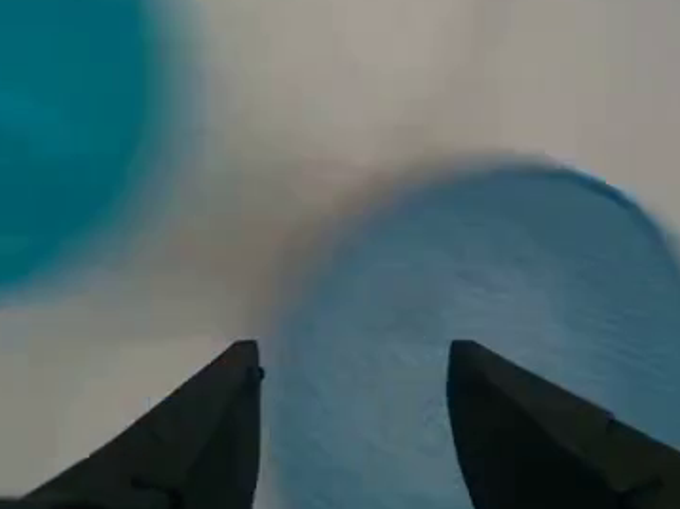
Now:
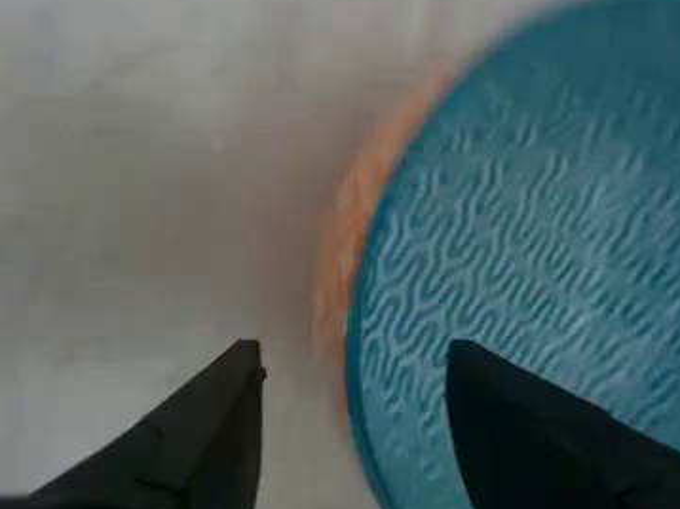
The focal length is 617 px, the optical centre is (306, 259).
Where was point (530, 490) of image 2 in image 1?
on the gripper
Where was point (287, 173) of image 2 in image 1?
[299, 247]
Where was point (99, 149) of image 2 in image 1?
[163, 201]
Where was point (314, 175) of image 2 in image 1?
[320, 253]
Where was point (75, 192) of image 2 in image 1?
[139, 227]
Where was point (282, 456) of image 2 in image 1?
hidden
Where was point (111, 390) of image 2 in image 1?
[130, 376]
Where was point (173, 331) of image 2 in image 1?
[186, 345]
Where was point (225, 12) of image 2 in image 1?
[275, 122]
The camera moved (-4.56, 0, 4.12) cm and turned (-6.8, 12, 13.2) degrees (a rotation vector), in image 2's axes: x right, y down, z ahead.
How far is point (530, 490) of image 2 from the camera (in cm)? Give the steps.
In image 1: it moves with the camera, so can't triangulate
Estimated depth ≈ 7.4 cm
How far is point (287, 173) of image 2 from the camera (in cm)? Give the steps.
In image 1: (299, 247)
Lens distortion: small
With the camera's turn undone = (299, 247) rotated by (6.8, -12, -13.2) degrees = (157, 190)
Shift in x = 157 - 287 = -130 px
Pixels from centre = 157 - 306 = -149 px
Depth = (focal length × move right - pixels from centre × move ahead) / shift = (617 × (-4.56) - (-149) × 4.12) / (-130) = (-2813.52 - (-613.88)) / (-130) = -2199.64 / (-130) = 16.9 cm
